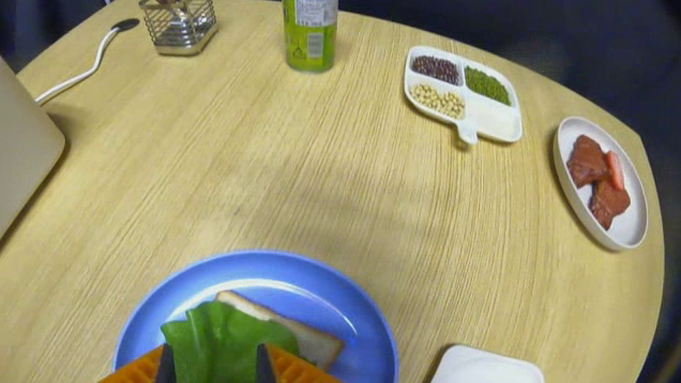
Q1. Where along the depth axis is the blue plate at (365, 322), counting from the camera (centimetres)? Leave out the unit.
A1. 24.2

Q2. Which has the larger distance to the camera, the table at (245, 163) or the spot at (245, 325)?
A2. table at (245, 163)

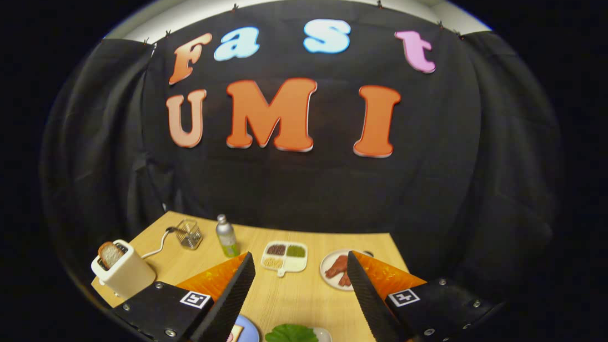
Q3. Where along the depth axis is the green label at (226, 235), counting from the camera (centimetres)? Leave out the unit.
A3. 50.1

